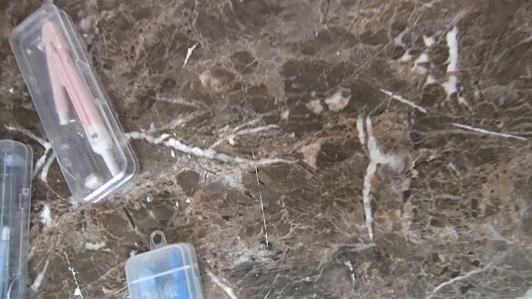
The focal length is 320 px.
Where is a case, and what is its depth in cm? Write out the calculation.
Location: (81, 127)
Edges: (29, 16), (111, 192)
Apparent span = sqrt((111 - 29)^2 + (192 - 16)^2) = 194 px
Real span ≈ 13.9 cm
Depth = focal length * real span / apparent span = 320 * 13.9 / 194 = 22.9 cm
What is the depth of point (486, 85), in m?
0.190
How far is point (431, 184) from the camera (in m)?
0.190
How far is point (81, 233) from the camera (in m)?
0.231
